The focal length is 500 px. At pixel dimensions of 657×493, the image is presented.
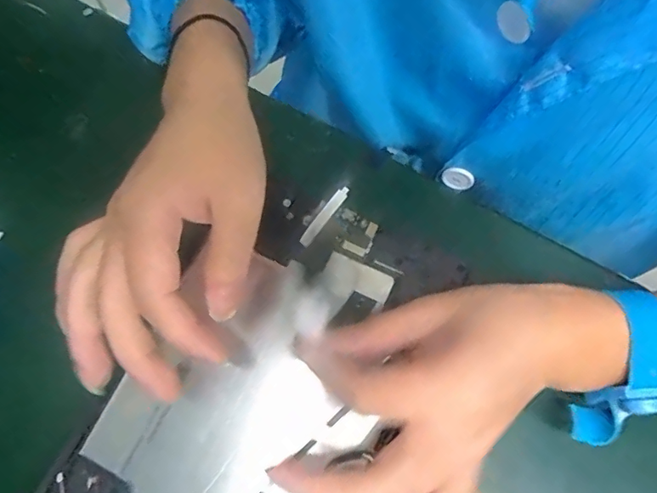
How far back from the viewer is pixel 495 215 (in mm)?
300

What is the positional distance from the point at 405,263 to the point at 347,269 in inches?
1.31

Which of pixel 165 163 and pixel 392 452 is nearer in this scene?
pixel 392 452

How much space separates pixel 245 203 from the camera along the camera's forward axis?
23.3 cm

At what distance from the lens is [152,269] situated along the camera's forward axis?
206 mm

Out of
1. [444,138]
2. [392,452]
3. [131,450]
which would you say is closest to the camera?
[392,452]

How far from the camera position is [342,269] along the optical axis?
28.4 centimetres

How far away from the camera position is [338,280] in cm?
28.2

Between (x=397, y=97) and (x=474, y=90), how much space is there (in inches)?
2.06

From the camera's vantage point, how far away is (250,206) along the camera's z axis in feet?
0.768

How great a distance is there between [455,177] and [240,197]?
0.146 metres

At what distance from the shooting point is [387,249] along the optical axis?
287 mm

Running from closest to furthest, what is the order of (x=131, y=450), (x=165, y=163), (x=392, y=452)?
(x=392, y=452) → (x=165, y=163) → (x=131, y=450)

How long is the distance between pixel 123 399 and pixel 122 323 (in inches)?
2.54

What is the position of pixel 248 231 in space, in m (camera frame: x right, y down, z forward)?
(-0.037, -0.007, 0.232)

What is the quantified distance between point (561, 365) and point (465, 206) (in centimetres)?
10.9

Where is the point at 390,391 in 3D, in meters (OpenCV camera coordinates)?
(0.023, 0.054, 0.193)

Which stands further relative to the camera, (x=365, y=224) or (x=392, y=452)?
(x=365, y=224)

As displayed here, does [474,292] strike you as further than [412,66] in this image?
No

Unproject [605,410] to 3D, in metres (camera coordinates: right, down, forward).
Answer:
(0.138, 0.081, 0.256)

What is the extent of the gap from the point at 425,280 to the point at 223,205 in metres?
0.121

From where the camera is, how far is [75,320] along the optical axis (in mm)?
230

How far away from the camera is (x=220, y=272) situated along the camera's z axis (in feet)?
0.736
